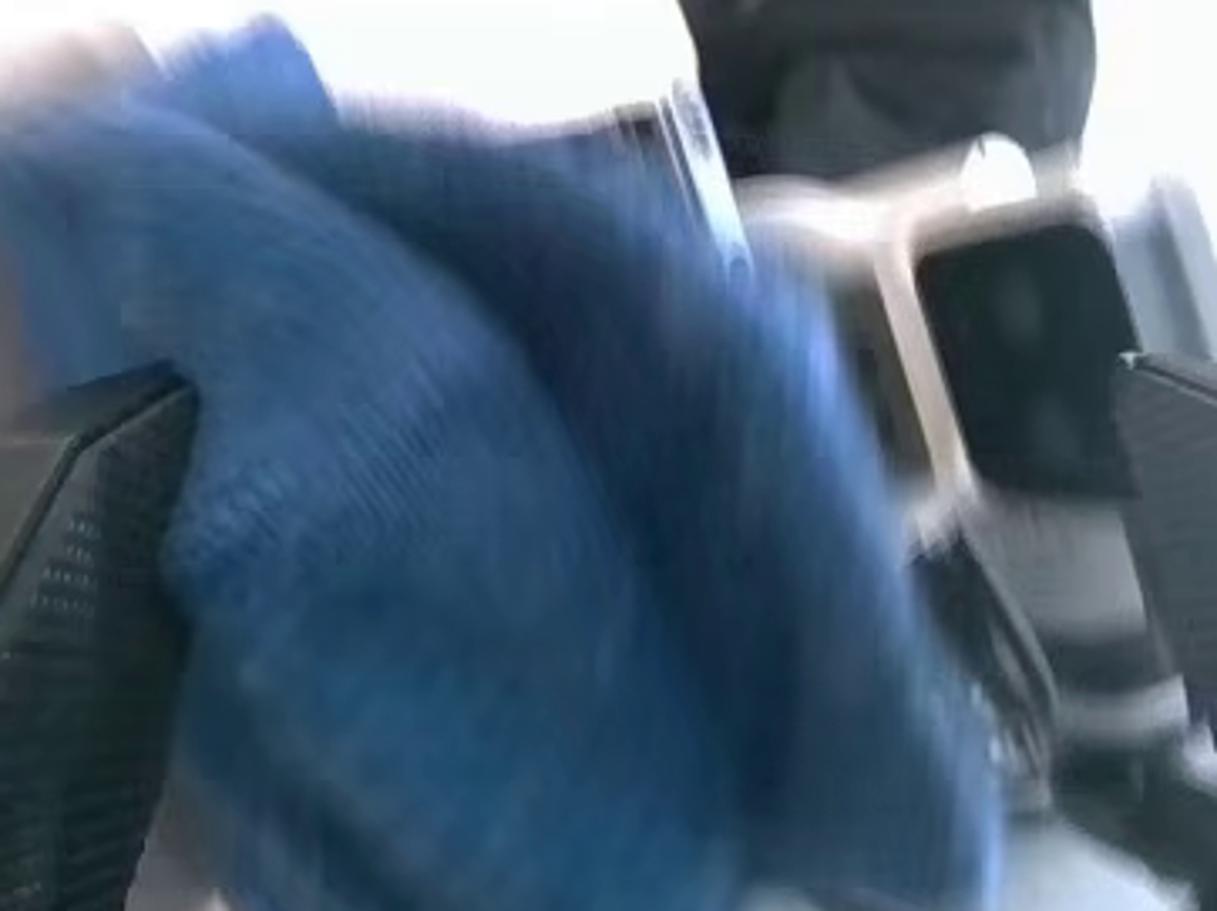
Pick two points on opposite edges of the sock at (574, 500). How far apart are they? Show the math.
True size ≈ 5.1 cm
Endpoints: (194, 644), (851, 396)
Size in the image = √((851 − 194)² + (644 − 396)²) = 702 px
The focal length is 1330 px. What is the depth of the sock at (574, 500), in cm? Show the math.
Distance = focal length × true size ÷ size in the image = 1330 × 5.1 ÷ 702 = 9.7 cm
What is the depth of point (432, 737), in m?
0.09
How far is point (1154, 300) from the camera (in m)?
0.15
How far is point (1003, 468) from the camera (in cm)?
17.2
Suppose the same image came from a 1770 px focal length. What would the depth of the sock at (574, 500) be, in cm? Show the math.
Distance = focal length × true size ÷ size in the image = 1770 × 5.1 ÷ 702 = 12.9 cm
